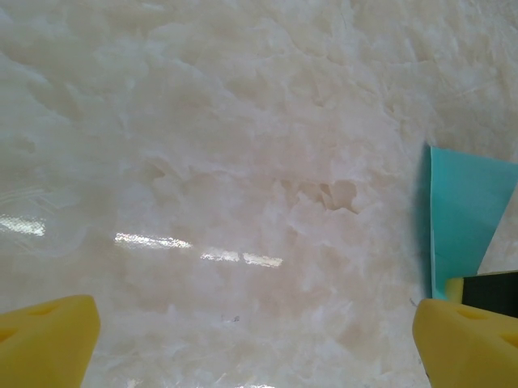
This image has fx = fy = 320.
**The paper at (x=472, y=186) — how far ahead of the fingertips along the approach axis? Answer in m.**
approx. 0.247 metres

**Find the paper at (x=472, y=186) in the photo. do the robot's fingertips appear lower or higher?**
lower

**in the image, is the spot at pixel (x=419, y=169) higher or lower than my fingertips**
higher

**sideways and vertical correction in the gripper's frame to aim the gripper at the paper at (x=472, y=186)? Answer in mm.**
right 236 millimetres, down 69 millimetres

